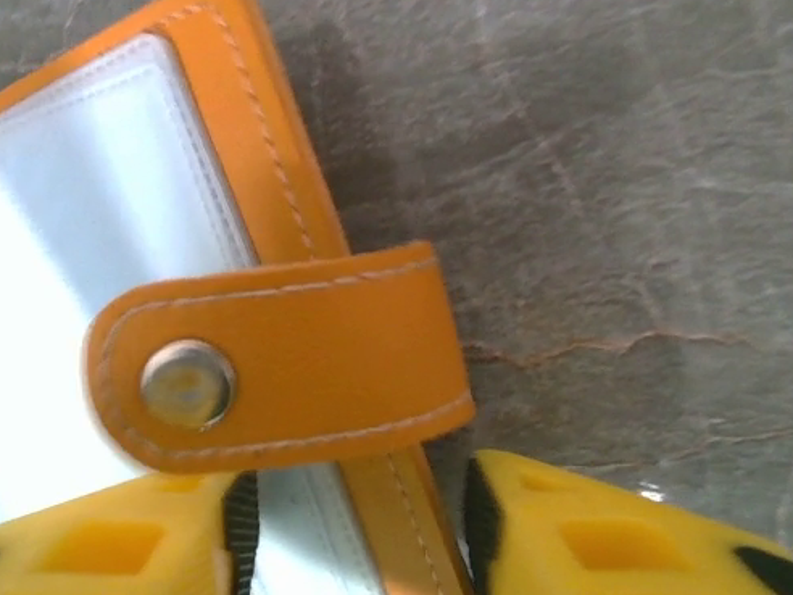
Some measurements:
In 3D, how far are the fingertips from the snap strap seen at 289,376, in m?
0.032 m

